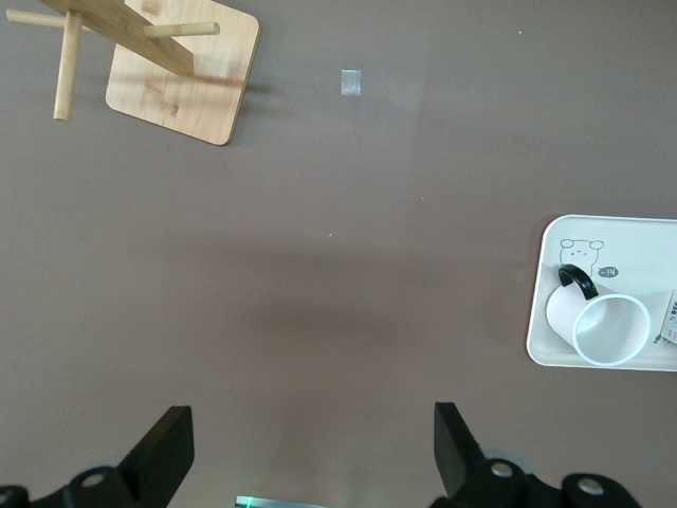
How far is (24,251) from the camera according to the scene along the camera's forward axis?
1.828ft

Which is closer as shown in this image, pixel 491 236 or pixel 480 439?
pixel 491 236

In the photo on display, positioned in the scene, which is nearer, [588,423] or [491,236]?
[491,236]

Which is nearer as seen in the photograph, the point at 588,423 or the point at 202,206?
the point at 202,206

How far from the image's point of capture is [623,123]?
0.52 meters

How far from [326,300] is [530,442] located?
1.262 feet

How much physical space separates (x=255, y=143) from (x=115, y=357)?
369 millimetres

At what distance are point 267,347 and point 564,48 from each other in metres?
0.55

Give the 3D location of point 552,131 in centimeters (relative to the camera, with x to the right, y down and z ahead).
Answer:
(27.0, -16.2, 52.1)

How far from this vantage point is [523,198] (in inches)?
21.26

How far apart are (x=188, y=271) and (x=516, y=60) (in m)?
0.51

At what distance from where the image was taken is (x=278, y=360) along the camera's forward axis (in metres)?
0.59

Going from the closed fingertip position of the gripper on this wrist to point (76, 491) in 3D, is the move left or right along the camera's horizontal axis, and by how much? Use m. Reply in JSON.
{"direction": "left", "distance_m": 0.054}

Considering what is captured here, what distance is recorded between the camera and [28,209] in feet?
1.79

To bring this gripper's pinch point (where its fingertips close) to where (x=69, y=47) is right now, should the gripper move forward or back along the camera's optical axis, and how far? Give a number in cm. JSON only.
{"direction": "forward", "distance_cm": 12.7}

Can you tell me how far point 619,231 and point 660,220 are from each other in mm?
54

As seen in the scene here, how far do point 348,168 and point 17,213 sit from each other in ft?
1.47

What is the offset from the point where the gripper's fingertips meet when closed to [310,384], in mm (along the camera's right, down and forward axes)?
(-35, 122, 435)

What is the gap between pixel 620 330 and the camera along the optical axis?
53.2cm

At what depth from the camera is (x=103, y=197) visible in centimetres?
54.1

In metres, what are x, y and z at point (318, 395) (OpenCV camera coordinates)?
(-0.034, 0.201, 0.603)

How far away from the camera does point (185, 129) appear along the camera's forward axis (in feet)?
1.69

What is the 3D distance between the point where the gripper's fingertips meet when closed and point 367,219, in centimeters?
40.2

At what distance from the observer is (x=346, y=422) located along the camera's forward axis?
61.3 cm

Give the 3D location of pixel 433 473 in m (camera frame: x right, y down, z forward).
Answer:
(0.142, 0.334, 0.632)
